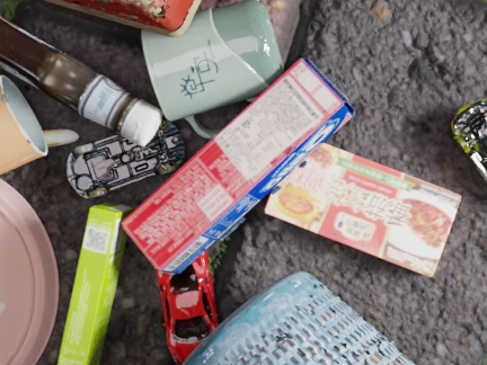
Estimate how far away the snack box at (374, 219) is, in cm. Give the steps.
Edge pixels: (281, 181), (446, 244)
True size ~ 15.1 cm
Size in the image = sqrt((446 - 281)**2 + (244 - 181)**2) = 177 px
Focal length ~ 1030 px
Distance from the camera = focal length * true size / size in the image = 1030 * 15.1 / 177 = 87.9 cm
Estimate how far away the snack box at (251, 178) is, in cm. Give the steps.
Edge pixels: (143, 255), (330, 83)
True size ~ 21.1 cm
Size in the image = sqrt((330 - 143)**2 + (255 - 83)**2) = 254 px
Distance from the camera = focal length * true size / size in the image = 1030 * 21.1 / 254 = 85.6 cm
